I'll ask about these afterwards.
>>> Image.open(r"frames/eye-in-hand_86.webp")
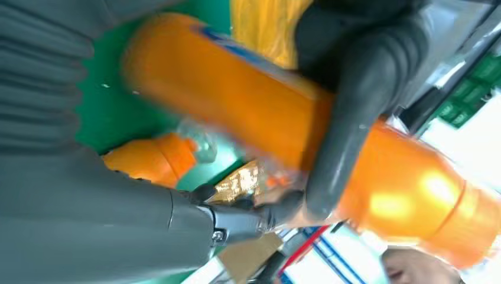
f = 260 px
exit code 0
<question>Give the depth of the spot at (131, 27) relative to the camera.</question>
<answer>20.5 cm</answer>
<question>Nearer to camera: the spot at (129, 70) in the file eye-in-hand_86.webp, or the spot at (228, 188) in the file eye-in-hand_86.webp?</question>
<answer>the spot at (129, 70) in the file eye-in-hand_86.webp</answer>
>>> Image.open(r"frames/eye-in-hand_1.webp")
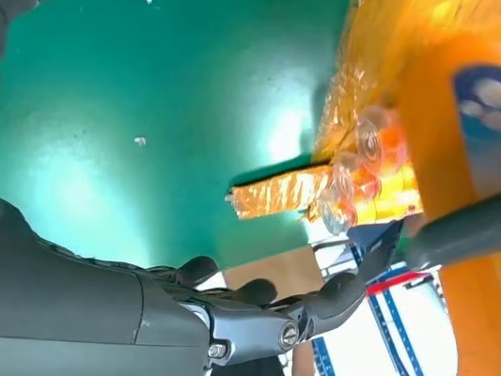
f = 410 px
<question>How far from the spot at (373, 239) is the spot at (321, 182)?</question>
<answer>31.6 cm</answer>
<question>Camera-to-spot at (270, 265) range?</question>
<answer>89.6 cm</answer>
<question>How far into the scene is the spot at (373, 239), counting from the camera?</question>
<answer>73.7 cm</answer>
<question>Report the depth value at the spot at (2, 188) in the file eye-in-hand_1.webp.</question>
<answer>31.8 cm</answer>
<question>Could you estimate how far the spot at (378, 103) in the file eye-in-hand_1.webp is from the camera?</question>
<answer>35.6 cm</answer>
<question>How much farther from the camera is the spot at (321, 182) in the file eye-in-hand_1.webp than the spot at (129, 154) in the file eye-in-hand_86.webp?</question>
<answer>21.6 cm</answer>
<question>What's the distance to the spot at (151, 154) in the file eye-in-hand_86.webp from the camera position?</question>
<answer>26.8 cm</answer>
